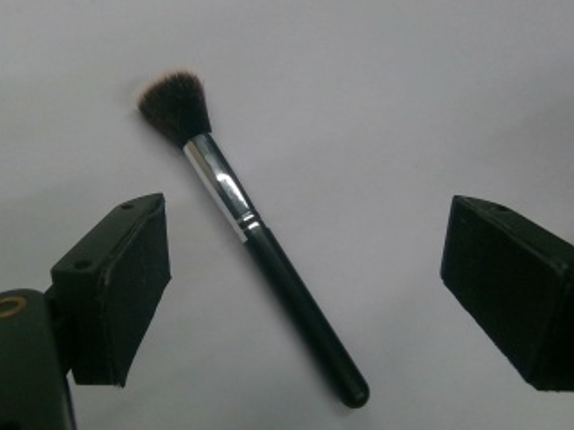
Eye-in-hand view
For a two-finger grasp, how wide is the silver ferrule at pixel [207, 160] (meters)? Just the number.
0.012
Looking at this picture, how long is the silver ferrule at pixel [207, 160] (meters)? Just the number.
0.044
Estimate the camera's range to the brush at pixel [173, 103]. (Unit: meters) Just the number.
0.158
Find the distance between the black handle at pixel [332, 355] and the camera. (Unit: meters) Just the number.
0.143
